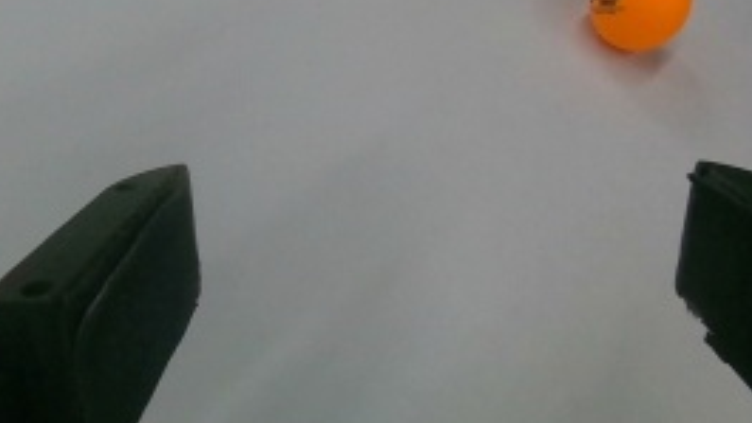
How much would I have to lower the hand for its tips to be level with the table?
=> The tool tip's height over the table is 78 millimeters.
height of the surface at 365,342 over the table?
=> Measured up from the table, the surface at 365,342 is at 0 millimeters.
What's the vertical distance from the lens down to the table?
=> The lens's height over the table is 171 millimeters.
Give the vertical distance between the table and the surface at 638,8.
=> Relative to the table, the height of the surface at 638,8 is 27 millimeters.
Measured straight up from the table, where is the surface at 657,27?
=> Relative to the table, the height of the surface at 657,27 is 23 millimeters.
